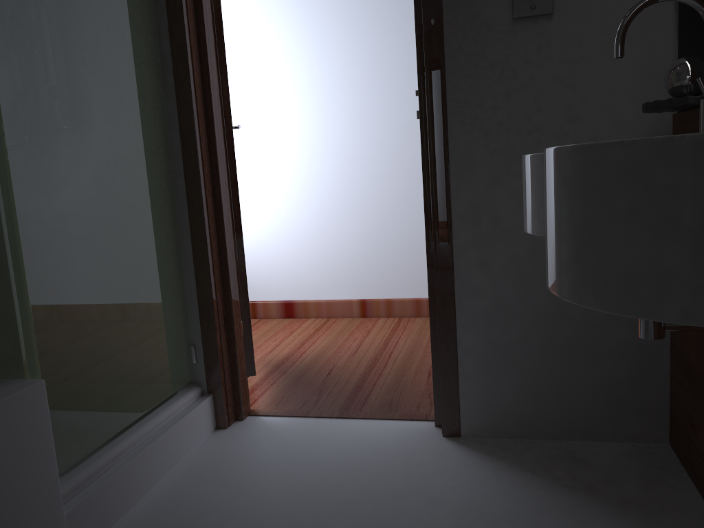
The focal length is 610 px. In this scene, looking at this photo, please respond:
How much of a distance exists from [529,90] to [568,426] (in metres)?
1.01

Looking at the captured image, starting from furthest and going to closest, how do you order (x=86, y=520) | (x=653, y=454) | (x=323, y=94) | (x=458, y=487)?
(x=323, y=94), (x=653, y=454), (x=458, y=487), (x=86, y=520)

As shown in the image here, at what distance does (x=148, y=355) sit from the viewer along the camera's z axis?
72.6 inches

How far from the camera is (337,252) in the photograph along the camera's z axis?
11.8ft

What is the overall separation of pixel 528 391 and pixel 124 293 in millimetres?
1235

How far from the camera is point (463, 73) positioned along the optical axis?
1763 millimetres

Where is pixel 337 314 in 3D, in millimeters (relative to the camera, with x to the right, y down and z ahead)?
(-88, 301, 3627)

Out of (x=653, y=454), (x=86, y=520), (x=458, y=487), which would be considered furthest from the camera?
(x=653, y=454)

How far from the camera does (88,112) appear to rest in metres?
1.61

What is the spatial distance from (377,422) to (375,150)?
1792 mm

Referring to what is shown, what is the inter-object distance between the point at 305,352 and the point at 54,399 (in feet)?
5.25

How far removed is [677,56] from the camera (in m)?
1.63

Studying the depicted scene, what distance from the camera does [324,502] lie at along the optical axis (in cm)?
161

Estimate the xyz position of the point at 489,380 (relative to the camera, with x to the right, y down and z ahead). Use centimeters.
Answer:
(43, 36, 189)

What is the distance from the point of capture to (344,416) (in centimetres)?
216

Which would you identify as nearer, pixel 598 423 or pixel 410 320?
pixel 598 423

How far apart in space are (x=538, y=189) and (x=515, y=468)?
0.88m

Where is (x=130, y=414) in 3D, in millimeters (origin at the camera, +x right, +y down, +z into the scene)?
(-635, 433, 1747)

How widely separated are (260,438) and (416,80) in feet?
7.06

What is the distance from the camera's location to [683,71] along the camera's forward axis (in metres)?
1.45

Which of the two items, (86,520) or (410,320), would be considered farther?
(410,320)

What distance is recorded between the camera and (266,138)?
3.58 meters
